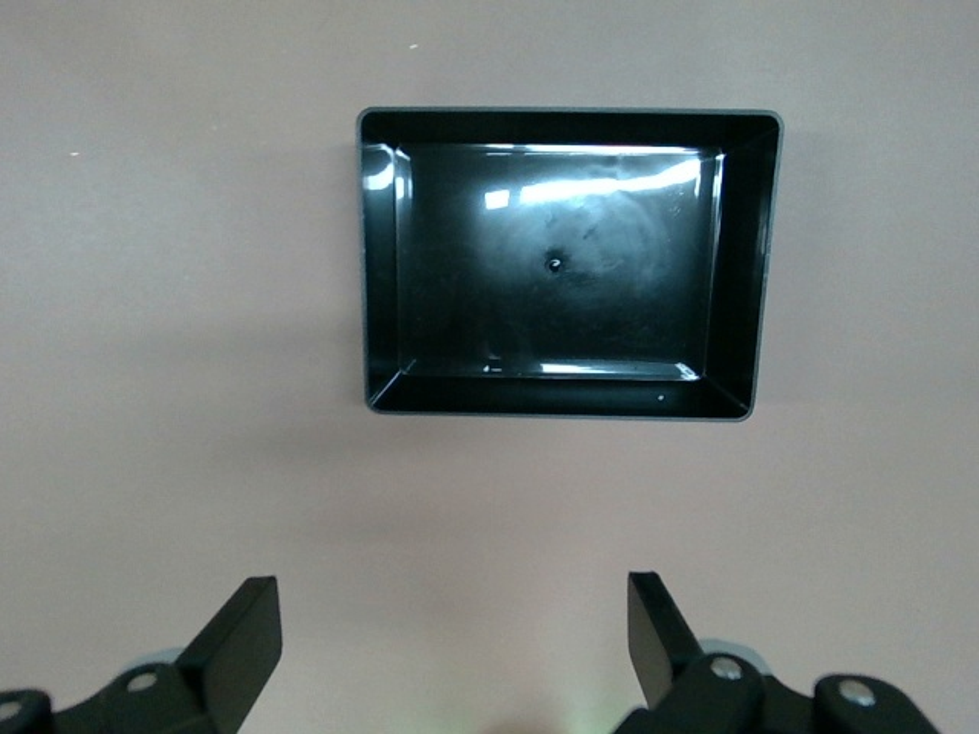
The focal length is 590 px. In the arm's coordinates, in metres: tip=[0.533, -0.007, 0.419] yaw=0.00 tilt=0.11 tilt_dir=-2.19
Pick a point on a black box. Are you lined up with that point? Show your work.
Black box: at (566, 257)
Spot straight below the gripper: (504, 343)
Error right in the image ≈ 0.059 m
Error up in the image ≈ 0.081 m
Image right, in the arm's axes = (cos(yaw), sin(yaw)) = (cos(0.00), sin(0.00)) = (1.000, 0.000)
Image up, in the arm's axes = (-sin(yaw), cos(yaw)) = (0.000, 1.000)
Move = error right × image right + error up × image up = 0.059 × (1.000, 0.000) + 0.081 × (0.000, 1.000) = (0.059, 0.081) m
New position = tip + move = (0.533, -0.007) + (0.059, 0.081) = (0.592, 0.074) m
Distance to move = √(0.059² + 0.081²) = 0.100 m
Lined up (within 0.02 m)? 0.100 ≥ 0.02, so no
